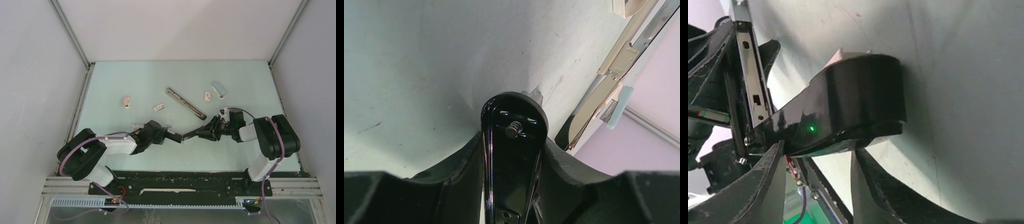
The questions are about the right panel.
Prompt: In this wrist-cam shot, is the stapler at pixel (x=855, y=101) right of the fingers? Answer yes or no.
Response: yes

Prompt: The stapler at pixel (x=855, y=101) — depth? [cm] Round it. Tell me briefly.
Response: The range from the camera to the stapler at pixel (x=855, y=101) is 10 cm.

